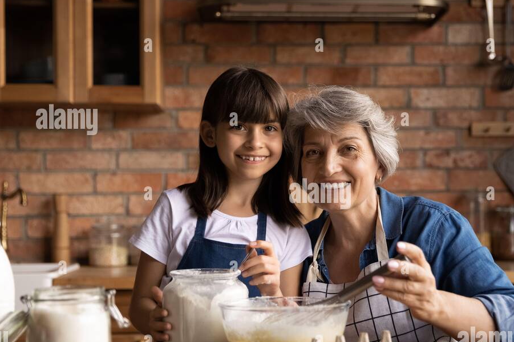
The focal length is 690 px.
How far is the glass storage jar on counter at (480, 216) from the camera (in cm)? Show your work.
Edge pixels: (478, 190), (483, 245)
True span ≈ 24.4 cm
Span in the image = √((483 - 478)² + (245 - 190)²) = 55 px
Distance from the camera = focal length · true span / span in the image = 690 · 24.4 / 55 = 306.1 cm
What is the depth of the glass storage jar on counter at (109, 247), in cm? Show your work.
Edge pixels: (108, 221), (108, 267)
True span ≈ 19.5 cm
Span in the image = 267 - 221 = 46 px
Distance from the camera = focal length · true span / span in the image = 690 · 19.5 / 46 = 292.5 cm
